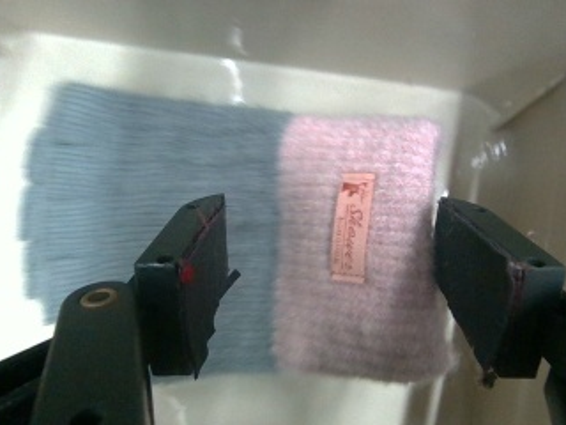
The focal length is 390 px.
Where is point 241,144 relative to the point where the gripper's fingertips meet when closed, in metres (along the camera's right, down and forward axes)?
(-0.030, -0.035, 0.041)

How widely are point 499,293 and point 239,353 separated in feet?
0.36

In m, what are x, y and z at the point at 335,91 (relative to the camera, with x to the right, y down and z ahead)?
(0.023, -0.053, 0.166)

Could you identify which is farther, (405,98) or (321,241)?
(405,98)

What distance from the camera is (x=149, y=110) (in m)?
0.17

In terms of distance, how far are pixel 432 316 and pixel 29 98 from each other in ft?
0.66

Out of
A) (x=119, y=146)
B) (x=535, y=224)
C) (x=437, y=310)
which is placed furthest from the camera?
(x=119, y=146)

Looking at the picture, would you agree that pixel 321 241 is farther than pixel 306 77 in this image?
No

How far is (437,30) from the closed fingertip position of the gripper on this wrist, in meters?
0.08

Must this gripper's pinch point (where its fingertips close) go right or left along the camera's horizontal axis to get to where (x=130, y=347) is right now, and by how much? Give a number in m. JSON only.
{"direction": "left", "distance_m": 0.036}

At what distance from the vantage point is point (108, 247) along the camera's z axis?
14.9 cm

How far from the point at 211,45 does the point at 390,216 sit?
0.11m

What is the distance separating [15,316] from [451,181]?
20.3 cm

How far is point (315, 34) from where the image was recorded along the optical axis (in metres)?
0.14

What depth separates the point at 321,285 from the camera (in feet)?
0.34

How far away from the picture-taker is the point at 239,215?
0.428 ft

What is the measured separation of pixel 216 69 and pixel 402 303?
13.2 cm

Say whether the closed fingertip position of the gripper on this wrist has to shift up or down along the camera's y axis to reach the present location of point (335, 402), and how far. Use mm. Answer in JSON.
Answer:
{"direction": "down", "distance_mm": 70}

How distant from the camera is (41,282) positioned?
17.6 centimetres

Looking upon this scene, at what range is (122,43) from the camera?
180 mm

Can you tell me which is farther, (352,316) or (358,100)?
(358,100)

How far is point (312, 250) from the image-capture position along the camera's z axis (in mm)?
108

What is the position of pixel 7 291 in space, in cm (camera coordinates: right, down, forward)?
(-12.7, 3.6, 18.0)

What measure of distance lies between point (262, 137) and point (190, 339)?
94 millimetres

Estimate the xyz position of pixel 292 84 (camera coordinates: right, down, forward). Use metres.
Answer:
(0.004, -0.057, 0.169)

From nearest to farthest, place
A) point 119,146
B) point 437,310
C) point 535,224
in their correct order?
point 437,310 < point 535,224 < point 119,146

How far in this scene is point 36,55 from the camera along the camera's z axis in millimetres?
190
